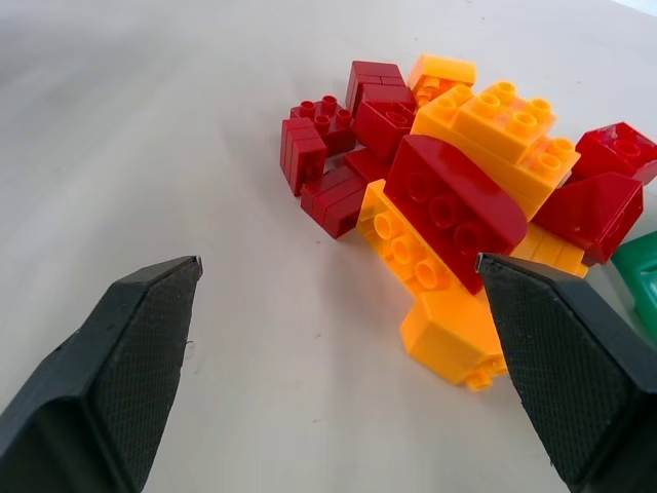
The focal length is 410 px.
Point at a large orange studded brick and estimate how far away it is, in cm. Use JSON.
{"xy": [496, 127], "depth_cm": 13.9}
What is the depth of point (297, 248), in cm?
18.5
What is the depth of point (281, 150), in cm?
20.5
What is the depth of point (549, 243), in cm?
16.4
